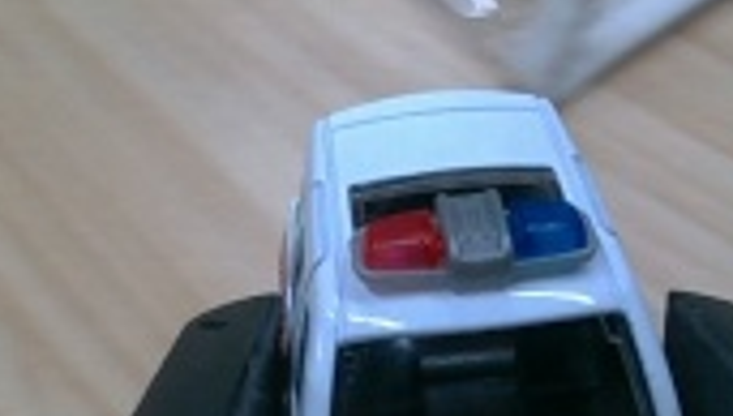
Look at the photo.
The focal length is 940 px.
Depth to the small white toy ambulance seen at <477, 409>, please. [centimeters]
7.9 cm
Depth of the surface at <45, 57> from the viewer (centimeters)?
16.9 cm
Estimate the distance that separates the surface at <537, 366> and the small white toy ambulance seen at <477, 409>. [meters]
0.006 m
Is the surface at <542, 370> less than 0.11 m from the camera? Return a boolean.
true
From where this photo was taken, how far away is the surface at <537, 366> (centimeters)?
8.0 cm
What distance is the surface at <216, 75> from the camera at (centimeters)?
16.4 cm
